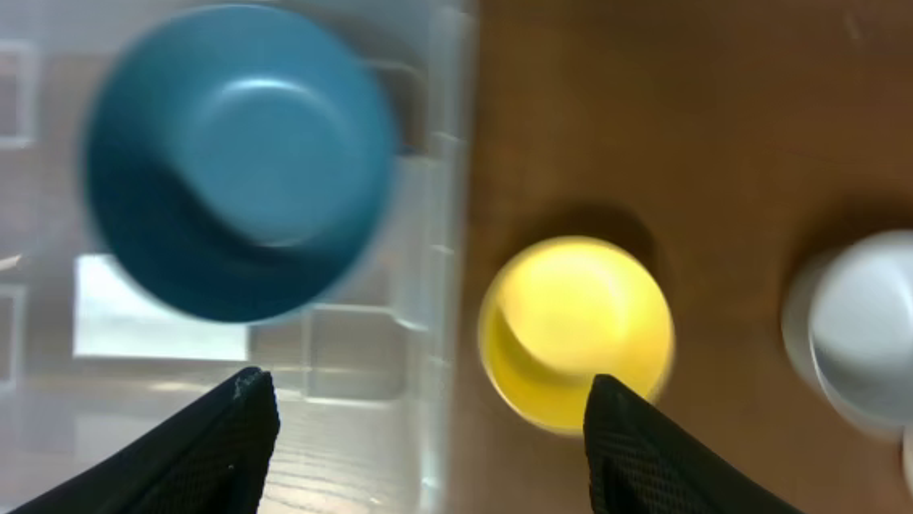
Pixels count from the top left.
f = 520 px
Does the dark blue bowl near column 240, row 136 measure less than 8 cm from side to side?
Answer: no
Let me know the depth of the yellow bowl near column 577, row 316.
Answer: 37 cm, roughly.
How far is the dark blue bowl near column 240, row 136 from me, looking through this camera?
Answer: That's 34 cm.
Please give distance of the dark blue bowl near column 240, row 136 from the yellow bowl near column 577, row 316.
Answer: I'd say 26 cm.
